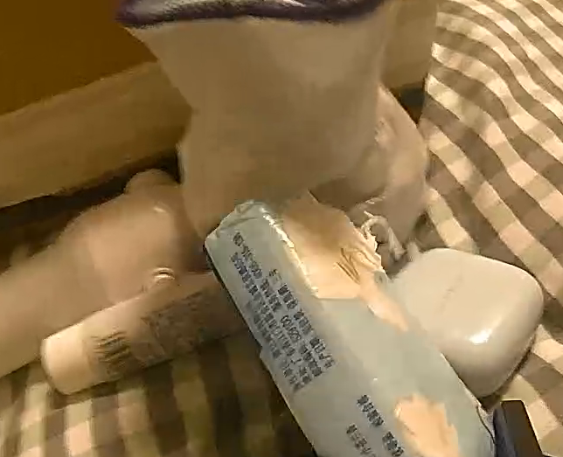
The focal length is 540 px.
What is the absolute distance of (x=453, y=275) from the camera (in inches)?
6.35

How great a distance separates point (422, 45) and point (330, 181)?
86mm

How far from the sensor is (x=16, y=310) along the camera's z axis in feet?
0.55

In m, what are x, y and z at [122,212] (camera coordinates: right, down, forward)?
(-0.054, -0.006, 0.177)

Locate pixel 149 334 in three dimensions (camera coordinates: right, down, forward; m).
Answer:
(-0.040, 0.030, 0.156)

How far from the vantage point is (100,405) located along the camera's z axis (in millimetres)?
154

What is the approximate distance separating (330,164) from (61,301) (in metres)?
0.10

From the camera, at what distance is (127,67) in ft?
0.55

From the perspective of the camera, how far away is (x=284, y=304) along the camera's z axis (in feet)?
0.32

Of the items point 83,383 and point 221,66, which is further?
point 83,383

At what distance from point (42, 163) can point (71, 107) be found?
27 millimetres

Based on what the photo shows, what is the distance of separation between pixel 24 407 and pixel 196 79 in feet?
0.40

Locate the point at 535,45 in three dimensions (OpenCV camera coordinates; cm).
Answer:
(11.9, -9.4, 23.4)

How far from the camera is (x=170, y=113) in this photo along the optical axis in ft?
0.61

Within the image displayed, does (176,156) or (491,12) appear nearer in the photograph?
(176,156)

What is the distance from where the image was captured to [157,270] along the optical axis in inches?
6.70

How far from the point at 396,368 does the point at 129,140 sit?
13.6 centimetres

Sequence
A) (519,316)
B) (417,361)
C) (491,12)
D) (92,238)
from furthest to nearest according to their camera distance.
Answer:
1. (491,12)
2. (92,238)
3. (519,316)
4. (417,361)

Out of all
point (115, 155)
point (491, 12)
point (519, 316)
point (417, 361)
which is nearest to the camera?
point (417, 361)

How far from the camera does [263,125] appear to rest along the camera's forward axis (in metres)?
0.13

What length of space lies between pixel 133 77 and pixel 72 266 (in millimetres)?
64

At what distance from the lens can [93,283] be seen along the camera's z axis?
6.60 inches
